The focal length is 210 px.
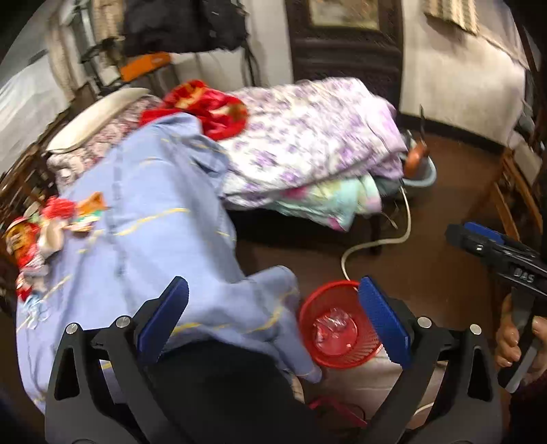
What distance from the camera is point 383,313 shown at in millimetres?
78

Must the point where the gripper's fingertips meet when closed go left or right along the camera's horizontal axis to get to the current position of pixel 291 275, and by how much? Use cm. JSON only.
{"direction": "right", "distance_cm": 3.3}

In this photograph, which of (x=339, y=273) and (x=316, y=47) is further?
(x=316, y=47)

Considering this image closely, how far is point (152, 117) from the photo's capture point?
87.7 centimetres

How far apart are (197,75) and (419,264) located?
1.766 metres

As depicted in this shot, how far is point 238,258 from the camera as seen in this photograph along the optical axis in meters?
0.748

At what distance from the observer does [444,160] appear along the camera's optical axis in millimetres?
953

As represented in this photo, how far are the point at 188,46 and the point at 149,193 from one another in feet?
2.905

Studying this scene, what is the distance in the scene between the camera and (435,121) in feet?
3.461

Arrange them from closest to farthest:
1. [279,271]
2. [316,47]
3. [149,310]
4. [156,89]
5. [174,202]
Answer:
[149,310]
[174,202]
[279,271]
[316,47]
[156,89]

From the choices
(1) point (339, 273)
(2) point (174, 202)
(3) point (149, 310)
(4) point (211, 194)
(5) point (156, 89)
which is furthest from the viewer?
(5) point (156, 89)

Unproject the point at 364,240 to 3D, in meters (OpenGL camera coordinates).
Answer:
(0.330, -0.082, -0.720)

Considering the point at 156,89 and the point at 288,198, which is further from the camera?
the point at 156,89

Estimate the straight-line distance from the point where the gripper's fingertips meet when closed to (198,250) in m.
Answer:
0.090

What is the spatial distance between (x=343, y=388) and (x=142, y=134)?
34.09 inches

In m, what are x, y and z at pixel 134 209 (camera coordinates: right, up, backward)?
(-0.176, 0.011, -0.222)

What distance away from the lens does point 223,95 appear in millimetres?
807

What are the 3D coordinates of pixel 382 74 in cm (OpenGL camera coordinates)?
(55.5, 73.8, -78.7)

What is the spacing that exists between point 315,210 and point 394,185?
0.209 metres

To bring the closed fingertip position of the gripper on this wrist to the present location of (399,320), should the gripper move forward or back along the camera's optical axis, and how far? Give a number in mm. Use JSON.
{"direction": "back", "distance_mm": 65}

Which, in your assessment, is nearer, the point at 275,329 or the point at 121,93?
the point at 275,329

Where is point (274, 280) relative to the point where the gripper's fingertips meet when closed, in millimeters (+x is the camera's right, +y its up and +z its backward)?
(0, -51, -155)

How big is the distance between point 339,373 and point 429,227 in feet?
2.171

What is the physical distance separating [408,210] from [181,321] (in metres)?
0.749

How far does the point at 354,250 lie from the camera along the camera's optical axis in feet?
2.298

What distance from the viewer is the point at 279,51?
3.395 feet

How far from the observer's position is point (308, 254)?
722 mm
